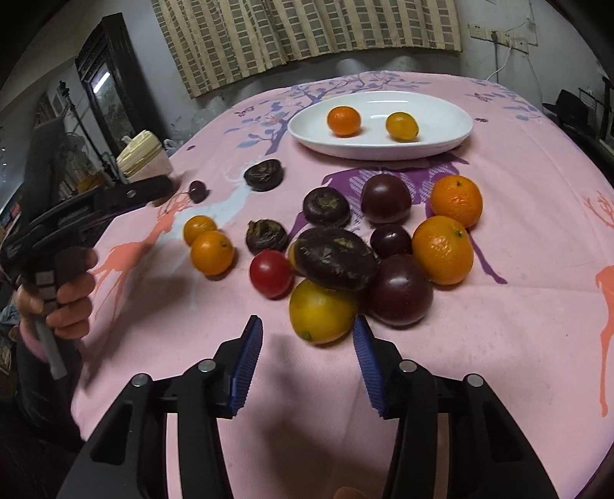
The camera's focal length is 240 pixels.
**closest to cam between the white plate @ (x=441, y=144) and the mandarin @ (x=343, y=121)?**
the white plate

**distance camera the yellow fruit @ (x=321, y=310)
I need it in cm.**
approx. 11.4 centimeters

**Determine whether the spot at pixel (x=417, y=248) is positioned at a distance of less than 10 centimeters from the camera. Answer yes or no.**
no

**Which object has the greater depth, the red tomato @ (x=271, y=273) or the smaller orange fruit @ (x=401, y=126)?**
the smaller orange fruit

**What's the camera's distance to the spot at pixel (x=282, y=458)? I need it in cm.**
approx. 9.3 centimeters

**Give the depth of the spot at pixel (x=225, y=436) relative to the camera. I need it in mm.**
approx. 106 millimeters

